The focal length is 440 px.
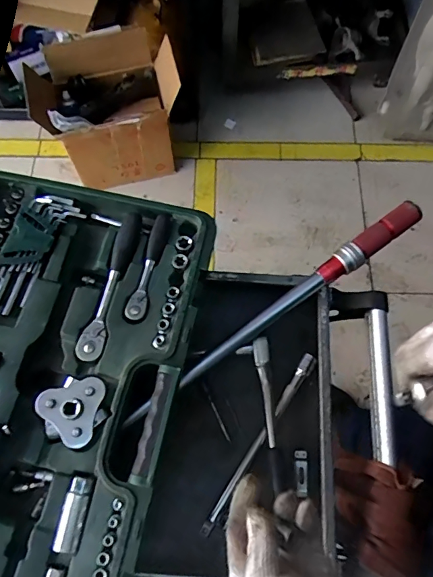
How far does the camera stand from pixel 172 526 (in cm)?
51.4

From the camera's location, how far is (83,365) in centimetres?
50.3

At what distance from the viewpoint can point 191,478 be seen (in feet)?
1.777

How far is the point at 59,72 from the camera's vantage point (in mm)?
1428

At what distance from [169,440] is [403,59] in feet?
4.991

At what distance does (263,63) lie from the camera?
162.0cm

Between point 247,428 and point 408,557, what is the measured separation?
224 millimetres

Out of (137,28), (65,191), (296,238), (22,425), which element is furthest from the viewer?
(296,238)

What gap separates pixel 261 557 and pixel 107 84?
1.423 metres

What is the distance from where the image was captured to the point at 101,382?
1.621ft

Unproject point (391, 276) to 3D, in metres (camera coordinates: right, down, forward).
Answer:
(0.619, -0.042, 1.544)

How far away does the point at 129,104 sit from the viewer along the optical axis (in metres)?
1.446

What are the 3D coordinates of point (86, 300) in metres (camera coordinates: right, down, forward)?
(-0.159, 0.015, 0.534)

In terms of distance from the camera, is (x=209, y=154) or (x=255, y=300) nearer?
(x=255, y=300)

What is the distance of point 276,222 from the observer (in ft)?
5.228

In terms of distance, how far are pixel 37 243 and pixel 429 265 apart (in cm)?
140.0

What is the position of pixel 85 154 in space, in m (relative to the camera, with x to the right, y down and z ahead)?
(-0.440, -0.451, 1.461)

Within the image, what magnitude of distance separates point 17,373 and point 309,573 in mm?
359

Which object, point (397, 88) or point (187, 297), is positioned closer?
point (187, 297)

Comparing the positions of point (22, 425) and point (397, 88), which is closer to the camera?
point (22, 425)

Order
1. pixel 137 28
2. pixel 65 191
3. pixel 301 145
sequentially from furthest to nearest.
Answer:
pixel 301 145 > pixel 137 28 > pixel 65 191

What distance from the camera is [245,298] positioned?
62.0 centimetres

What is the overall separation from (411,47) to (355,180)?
0.462m
